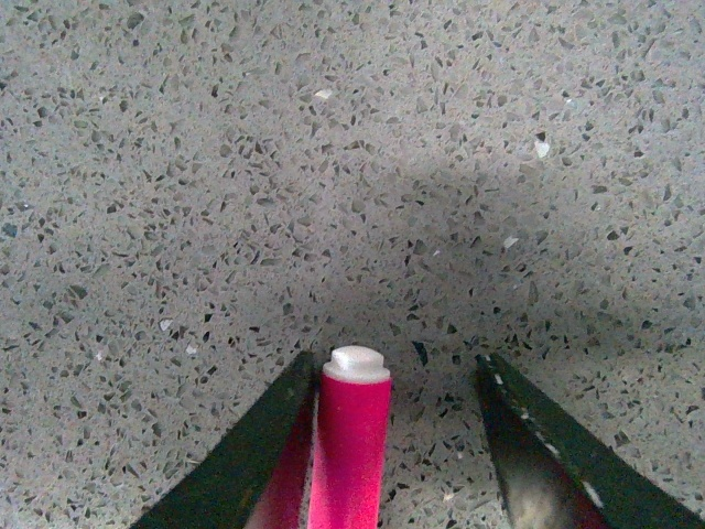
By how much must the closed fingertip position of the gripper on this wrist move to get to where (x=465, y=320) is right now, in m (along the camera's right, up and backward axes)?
(0.018, 0.011, -0.001)

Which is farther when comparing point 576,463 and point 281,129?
point 281,129

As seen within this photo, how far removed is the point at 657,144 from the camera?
0.322 ft

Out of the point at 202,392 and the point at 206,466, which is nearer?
the point at 206,466

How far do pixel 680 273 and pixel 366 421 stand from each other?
0.254 ft

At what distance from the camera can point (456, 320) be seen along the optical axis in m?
0.101

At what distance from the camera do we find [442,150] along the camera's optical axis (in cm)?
10.1

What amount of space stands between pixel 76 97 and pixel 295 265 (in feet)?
0.227

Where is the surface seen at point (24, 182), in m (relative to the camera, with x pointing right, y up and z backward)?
(-0.082, 0.022, -0.109)

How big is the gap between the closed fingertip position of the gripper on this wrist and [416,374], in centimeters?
0.7

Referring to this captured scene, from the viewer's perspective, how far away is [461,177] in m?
0.101

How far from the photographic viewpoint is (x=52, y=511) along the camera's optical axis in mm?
108

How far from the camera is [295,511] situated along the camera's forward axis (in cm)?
9.0

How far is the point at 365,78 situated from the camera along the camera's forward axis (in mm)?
103

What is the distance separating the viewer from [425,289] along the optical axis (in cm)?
10.2

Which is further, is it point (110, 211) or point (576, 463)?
point (110, 211)

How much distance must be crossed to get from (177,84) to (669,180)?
0.117m

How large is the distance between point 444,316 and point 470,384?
17 mm

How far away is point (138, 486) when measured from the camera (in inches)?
4.18

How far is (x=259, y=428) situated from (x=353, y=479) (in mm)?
30

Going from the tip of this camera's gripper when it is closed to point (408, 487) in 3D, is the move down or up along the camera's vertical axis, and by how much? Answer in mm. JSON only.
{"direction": "down", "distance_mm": 28}

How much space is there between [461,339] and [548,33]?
7.3 centimetres

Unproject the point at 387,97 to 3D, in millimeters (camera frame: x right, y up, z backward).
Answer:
(8, 40, -102)

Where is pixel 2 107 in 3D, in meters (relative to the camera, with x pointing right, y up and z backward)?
(-0.088, 0.041, -0.109)

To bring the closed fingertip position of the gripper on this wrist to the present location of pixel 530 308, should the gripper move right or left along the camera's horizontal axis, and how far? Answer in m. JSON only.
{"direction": "right", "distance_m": 0.033}
